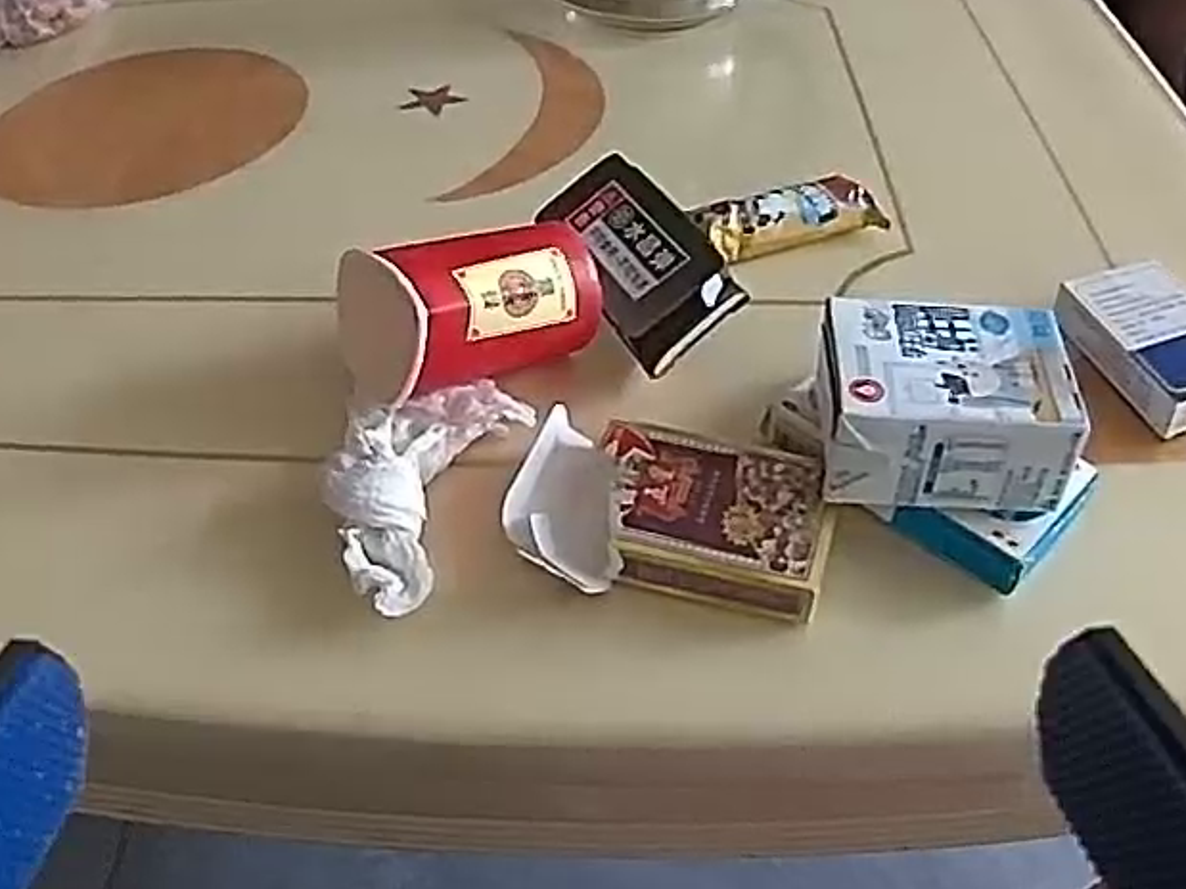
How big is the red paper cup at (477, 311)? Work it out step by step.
Physical size ≈ 10.1 cm
Edge pixels: (339, 332), (598, 293)
Size in the image = sqrt((598 - 339)^2 + (332 - 293)^2) = 262 px
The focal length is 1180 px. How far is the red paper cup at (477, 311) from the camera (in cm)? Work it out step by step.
Distance from the camera = focal length * physical size / size in the image = 1180 * 10.1 / 262 = 45.5 cm
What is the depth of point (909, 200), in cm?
58.0
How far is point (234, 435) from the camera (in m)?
0.457
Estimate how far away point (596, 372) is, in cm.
48.4
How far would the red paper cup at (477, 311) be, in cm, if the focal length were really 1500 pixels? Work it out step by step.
Distance from the camera = focal length * physical size / size in the image = 1500 * 10.1 / 262 = 57.8 cm
